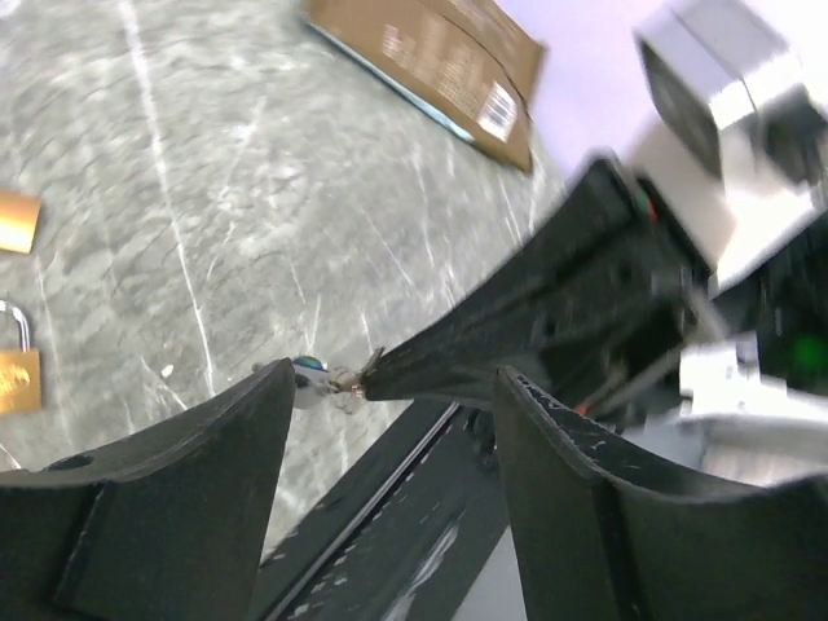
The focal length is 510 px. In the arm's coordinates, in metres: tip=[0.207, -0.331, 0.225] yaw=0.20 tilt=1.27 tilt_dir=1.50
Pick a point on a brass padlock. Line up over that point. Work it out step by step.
Brass padlock: at (21, 387)
Going straight down, the gripper lands at: (174, 416)
Error right in the picture ≈ -0.078 m
Error up in the picture ≈ 0.008 m
Picture right, in the arm's axes = (cos(yaw), sin(yaw)) = (cos(0.20), sin(0.20)) = (0.980, 0.199)
Picture up, in the arm's axes = (-sin(yaw), cos(yaw)) = (-0.199, 0.980)
Move = error right × picture right + error up × picture up = -0.078 × (0.980, 0.199) + 0.008 × (-0.199, 0.980) = (-0.078, -0.008) m
New position = tip + move = (0.207, -0.331) + (-0.078, -0.008) = (0.129, -0.339) m
Length of the move = √((-0.078)² + (-0.008)²) = 0.078 m
Lined up before the move (within 0.02 m)? 0.078 ≥ 0.02, so no
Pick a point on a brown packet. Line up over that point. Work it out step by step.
Brown packet: at (456, 57)
Going straight down, the gripper lands at: (174, 416)
Error right in the picture ≈ 0.189 m
Error up in the picture ≈ 0.346 m
Picture right, in the arm's axes = (cos(yaw), sin(yaw)) = (cos(0.20), sin(0.20)) = (0.980, 0.199)
Picture up, in the arm's axes = (-sin(yaw), cos(yaw)) = (-0.199, 0.980)
Move = error right × picture right + error up × picture up = 0.189 × (0.980, 0.199) + 0.346 × (-0.199, 0.980) = (0.116, 0.377) m
New position = tip + move = (0.207, -0.331) + (0.116, 0.377) = (0.323, 0.046) m
Length of the move = √(0.116² + 0.377²) = 0.394 m
Lined up before the move (within 0.02 m)? 0.394 ≥ 0.02, so no
